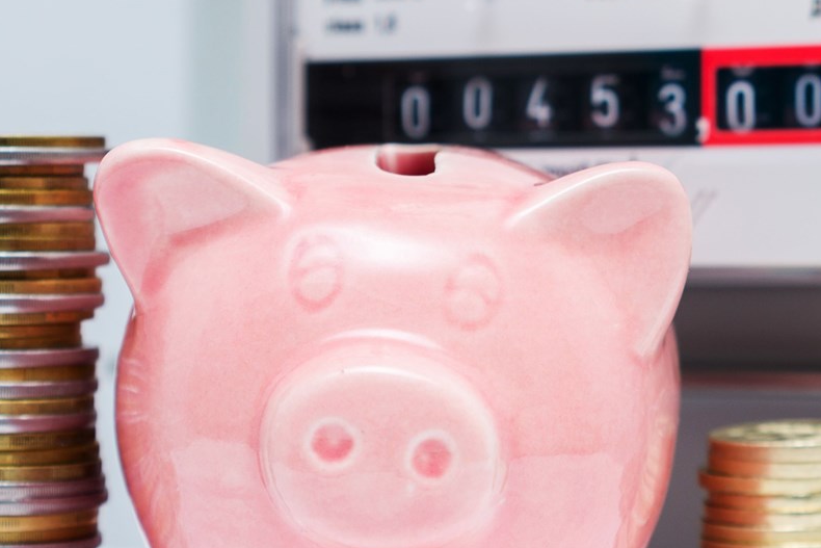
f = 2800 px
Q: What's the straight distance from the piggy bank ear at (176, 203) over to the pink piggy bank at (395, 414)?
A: roughly 3.4 centimeters
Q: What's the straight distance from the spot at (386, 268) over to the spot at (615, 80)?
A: roughly 9.0 centimeters
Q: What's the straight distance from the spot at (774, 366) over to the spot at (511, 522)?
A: roughly 11.4 centimeters
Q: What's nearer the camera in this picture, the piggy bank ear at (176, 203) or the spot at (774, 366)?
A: the piggy bank ear at (176, 203)
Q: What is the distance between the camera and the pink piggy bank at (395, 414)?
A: roughly 25.1 centimeters
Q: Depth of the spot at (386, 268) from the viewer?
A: roughly 26.0 centimeters
